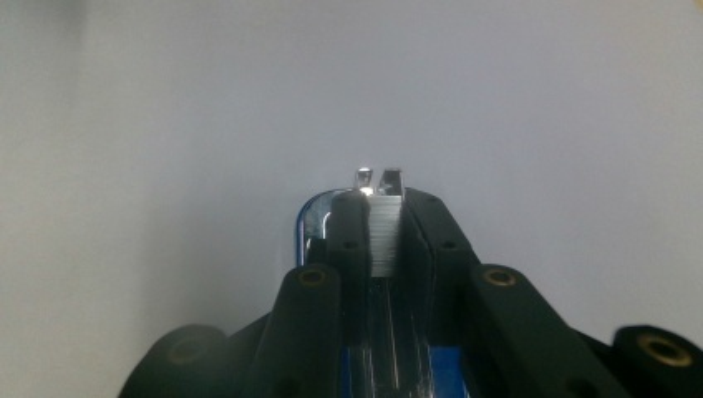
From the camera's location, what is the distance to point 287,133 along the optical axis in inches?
6.48

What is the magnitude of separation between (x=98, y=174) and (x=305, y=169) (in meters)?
0.088

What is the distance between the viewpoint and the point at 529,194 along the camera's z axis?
0.158 meters

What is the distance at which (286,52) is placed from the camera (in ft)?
0.600

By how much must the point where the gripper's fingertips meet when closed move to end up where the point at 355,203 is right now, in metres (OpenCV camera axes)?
(-0.008, -0.005, -0.019)

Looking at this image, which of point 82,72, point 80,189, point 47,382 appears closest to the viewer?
point 47,382

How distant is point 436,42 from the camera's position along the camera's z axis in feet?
0.623

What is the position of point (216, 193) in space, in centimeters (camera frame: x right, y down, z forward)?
(-5.7, -0.2, 15.2)

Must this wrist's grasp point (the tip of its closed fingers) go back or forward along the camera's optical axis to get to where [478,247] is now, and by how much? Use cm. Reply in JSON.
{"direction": "forward", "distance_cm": 3.6}

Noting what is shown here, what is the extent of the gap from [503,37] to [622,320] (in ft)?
0.482

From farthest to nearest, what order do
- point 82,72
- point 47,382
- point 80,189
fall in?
point 82,72
point 80,189
point 47,382

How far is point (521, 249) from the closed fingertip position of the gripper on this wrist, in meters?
0.073

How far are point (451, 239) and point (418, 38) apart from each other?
14.8 centimetres

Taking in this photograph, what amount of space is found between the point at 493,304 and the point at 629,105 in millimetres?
178

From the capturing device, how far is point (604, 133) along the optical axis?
0.172 meters

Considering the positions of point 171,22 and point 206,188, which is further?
point 171,22

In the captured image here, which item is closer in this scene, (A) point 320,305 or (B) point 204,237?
(A) point 320,305

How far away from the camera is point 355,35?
189 millimetres

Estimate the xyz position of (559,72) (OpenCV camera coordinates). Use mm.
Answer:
(108, -65, 186)

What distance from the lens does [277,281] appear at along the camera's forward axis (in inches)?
5.48

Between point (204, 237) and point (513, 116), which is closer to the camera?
point (204, 237)

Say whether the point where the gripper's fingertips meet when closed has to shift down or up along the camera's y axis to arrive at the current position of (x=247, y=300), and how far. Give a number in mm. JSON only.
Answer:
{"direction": "down", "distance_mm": 32}

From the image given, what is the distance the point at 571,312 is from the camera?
0.139 meters

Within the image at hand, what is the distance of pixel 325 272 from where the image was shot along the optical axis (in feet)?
0.228

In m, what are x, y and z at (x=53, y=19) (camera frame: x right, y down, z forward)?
(-0.153, -0.092, 0.185)

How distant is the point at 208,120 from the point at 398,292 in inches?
4.84

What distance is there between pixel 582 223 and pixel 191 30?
0.209 meters
